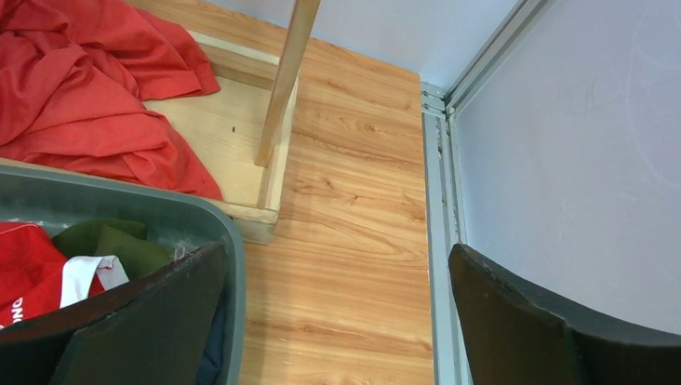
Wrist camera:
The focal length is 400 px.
How much farther into the scene does the metal rail located at <436, 213> lie than the point at <146, 210>? Answer in a sentence.
From the viewpoint, the metal rail located at <436, 213> is farther than the point at <146, 210> by approximately 19.3 centimetres.
I'd like to know the distance between the point at <316, 360> and the metal rail located at <436, 213>. Answer in a sentence.
The segment joining the point at <316, 360> and the metal rail located at <436, 213> has a length of 27.2 centimetres.
Less than 60 centimetres from the camera: is that where the point at <316, 360> is?
Yes
Depth of the point at <242, 35> from the viewer? Answer in a sentence.
The point at <242, 35> is at a depth of 58.9 centimetres.
